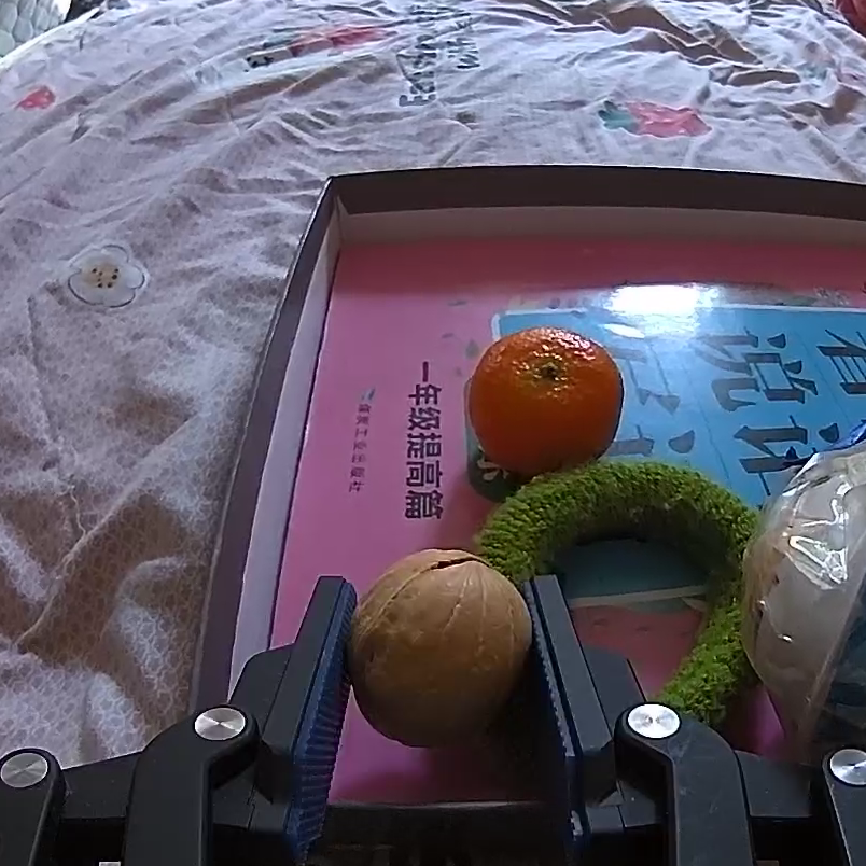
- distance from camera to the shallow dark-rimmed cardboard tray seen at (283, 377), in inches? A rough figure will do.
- 7in.
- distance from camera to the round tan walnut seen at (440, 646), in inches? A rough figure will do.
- 4in.
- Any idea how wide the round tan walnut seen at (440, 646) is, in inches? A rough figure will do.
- 1in.
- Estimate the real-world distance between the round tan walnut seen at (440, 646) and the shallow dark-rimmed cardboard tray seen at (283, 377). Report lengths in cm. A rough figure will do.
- 11cm.
